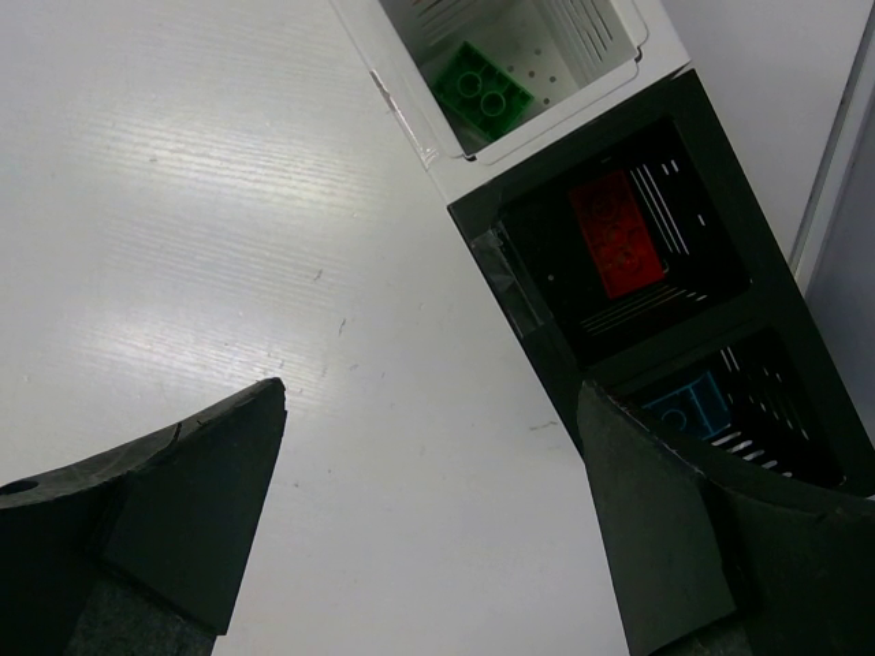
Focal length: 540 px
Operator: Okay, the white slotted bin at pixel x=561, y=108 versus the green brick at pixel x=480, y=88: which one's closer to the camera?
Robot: It's the white slotted bin.
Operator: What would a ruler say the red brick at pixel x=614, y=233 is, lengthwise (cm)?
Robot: About 6.3 centimeters, I think.
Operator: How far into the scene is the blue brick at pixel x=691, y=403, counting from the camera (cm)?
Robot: 28.5 centimeters from the camera.
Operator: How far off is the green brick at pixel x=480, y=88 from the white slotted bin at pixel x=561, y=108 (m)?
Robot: Best guess: 0.094 meters.
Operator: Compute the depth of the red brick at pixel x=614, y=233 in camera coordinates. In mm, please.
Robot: I'd estimate 294 millimeters.
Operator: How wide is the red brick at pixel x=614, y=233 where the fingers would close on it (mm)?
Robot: I'd put it at 33 millimeters.
